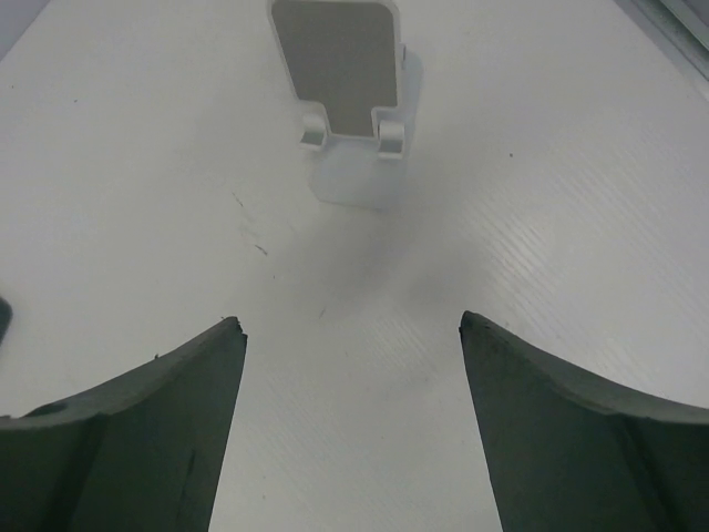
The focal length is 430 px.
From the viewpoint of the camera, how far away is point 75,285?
37.3 centimetres

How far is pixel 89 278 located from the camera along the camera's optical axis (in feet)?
1.213

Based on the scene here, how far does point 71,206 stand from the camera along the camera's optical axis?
14.53 inches

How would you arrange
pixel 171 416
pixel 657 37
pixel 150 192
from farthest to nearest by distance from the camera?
pixel 150 192 > pixel 657 37 > pixel 171 416

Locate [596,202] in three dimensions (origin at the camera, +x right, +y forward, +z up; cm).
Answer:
(15.8, 28.1, 4.6)

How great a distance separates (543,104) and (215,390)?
0.273 m

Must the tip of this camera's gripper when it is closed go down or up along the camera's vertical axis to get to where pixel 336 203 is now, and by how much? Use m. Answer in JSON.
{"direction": "up", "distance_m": 0.068}

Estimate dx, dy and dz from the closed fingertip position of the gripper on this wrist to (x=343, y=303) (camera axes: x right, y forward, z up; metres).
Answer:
(-0.007, 0.173, -0.006)

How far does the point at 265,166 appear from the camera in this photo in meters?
0.329

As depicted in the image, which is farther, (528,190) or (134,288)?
(134,288)

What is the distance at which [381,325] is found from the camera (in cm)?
31.7

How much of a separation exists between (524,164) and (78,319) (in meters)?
0.384

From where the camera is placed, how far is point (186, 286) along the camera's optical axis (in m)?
0.350

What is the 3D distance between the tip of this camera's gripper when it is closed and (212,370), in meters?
0.051

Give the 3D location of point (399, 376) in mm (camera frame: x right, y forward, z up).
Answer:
(32, 317, -76)

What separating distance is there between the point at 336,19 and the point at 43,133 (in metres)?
0.309

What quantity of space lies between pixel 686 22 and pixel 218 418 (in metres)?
0.355

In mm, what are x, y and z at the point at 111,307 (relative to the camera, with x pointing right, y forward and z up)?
(-209, 367, -30)

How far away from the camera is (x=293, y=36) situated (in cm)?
22.0

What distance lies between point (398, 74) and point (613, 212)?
0.167 m

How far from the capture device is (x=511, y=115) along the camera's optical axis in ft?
0.949

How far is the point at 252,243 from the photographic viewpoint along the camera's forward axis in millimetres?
336

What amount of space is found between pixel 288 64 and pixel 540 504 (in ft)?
0.766

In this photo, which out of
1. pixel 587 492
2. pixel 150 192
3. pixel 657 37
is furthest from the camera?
pixel 150 192

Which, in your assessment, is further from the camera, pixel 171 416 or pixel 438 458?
pixel 438 458

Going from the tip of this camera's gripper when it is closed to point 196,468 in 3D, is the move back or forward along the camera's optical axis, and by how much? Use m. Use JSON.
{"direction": "back", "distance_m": 0.046}

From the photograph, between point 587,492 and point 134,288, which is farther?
point 134,288
